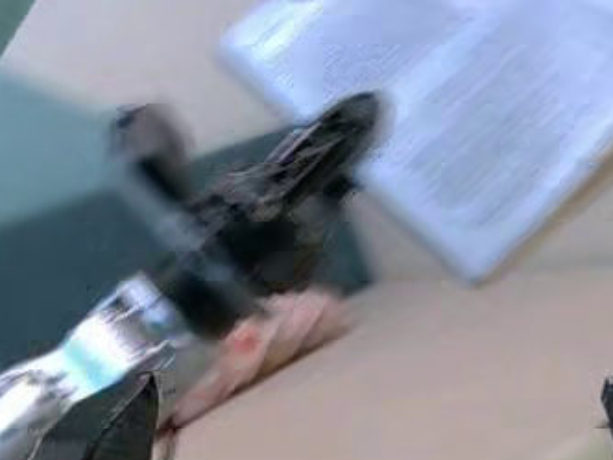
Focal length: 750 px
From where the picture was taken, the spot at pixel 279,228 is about 35.5cm away.
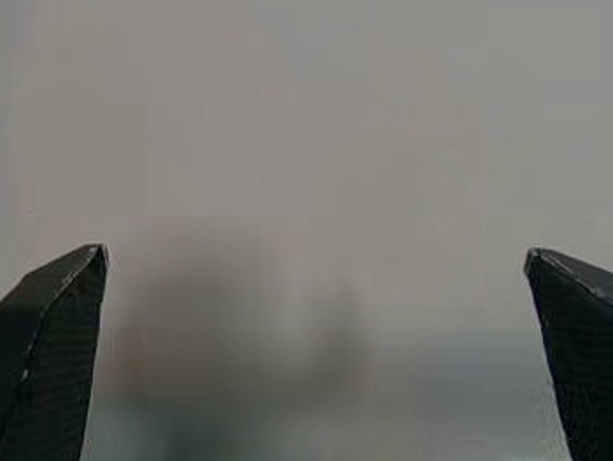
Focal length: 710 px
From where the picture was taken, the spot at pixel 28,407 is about 7.6cm away.
